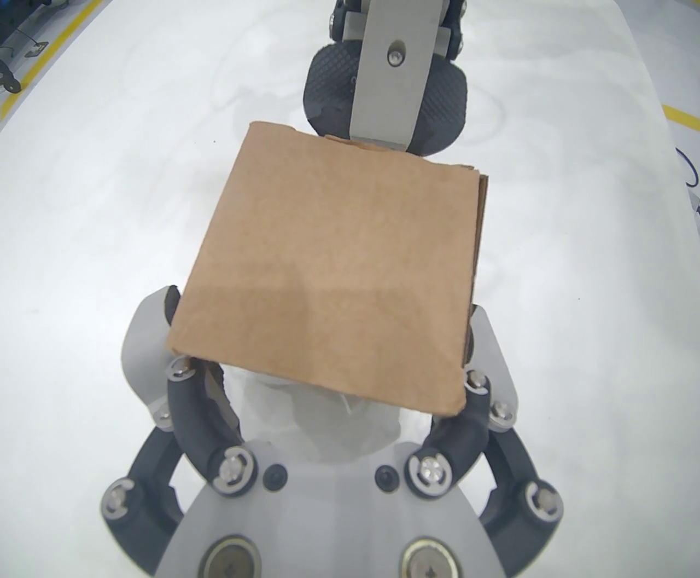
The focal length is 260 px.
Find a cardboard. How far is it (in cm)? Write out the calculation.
Pixel: (334, 270)
Opposite edges: (206, 235), (471, 294)
Size in pixels = sqrt((471 - 206)^2 + (294 - 235)^2) = 271 px
Physical size: about 8.1 cm
Depth = focal length * physical size / size in pixels = 260 * 8.1 / 271 = 7.8 cm
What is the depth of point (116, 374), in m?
0.144
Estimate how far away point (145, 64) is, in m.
0.212
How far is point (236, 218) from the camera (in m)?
0.080
